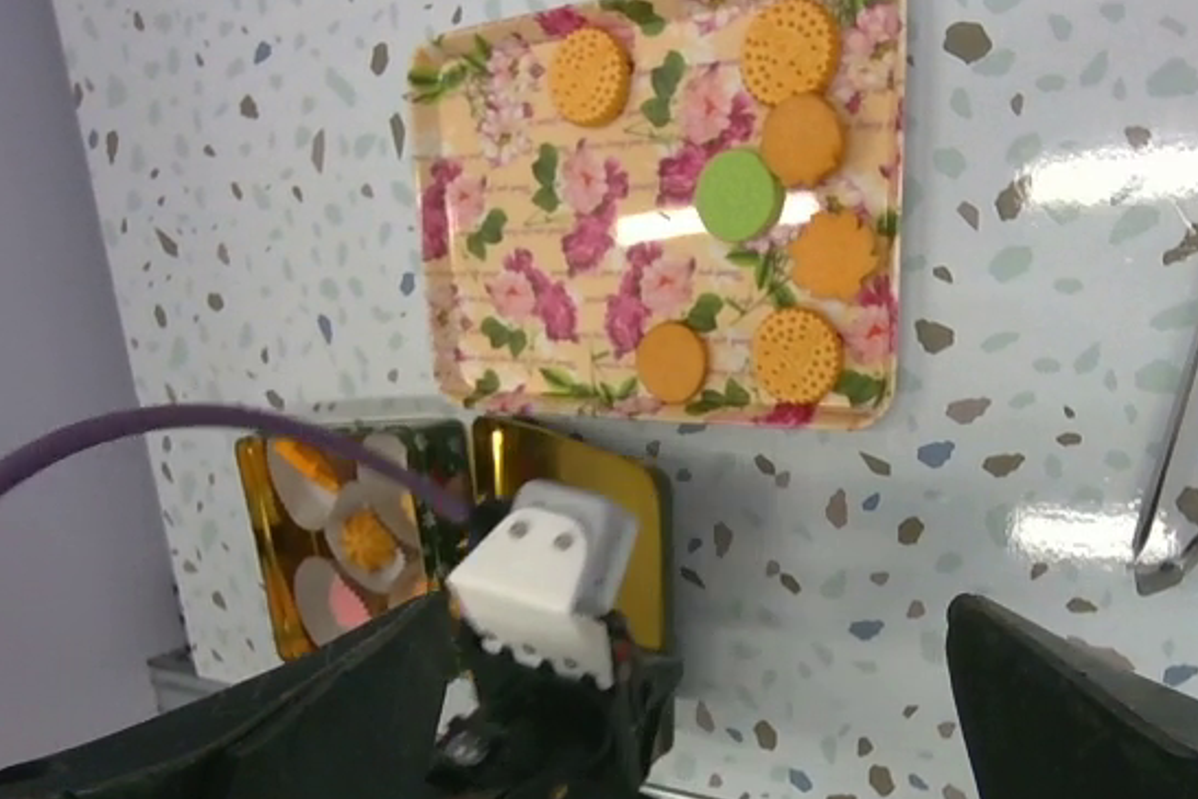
Query: Compared to 0.082 m, is the orange cookie at (798, 351) wider? Answer yes or no.
Result: No.
Query: Length of the straight line joining the orange cookie at (798, 351) and the floral tray at (563, 241)?
Result: ~0.16 m.
Query: Estimate the distance between the camera and the floral tray at (563, 241).
Result: ~0.49 m.
